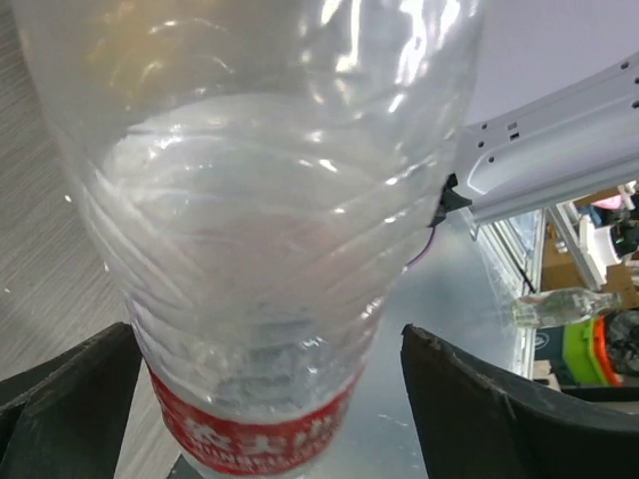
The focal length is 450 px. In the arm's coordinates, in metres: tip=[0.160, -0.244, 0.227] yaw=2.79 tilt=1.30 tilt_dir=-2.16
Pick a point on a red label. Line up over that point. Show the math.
Red label: at (229, 447)
Where the gripper would land: (65, 382)
Error right in the picture ≈ -0.031 m, ignoring height (the point only appears right of the landing spot because of the viewpoint)
Error up in the picture ≈ -0.036 m
Picture right, in the arm's axes = (cos(yaw), sin(yaw)) = (cos(2.79), sin(2.79)) = (-0.939, 0.344)
Picture up, in the arm's axes = (-sin(yaw), cos(yaw)) = (-0.344, -0.939)
Move = error right × picture right + error up × picture up = -0.031 × (-0.939, 0.344) + (-0.036) × (-0.344, -0.939) = (0.041, 0.023) m
Goal = tip + move = (0.160, -0.244) + (0.041, 0.023) = (0.201, -0.221) m
Distance to move = √(0.041² + 0.023²) = 0.047 m
Lined up before the move (within 0.02 m)? 0.047 ≥ 0.02, so no
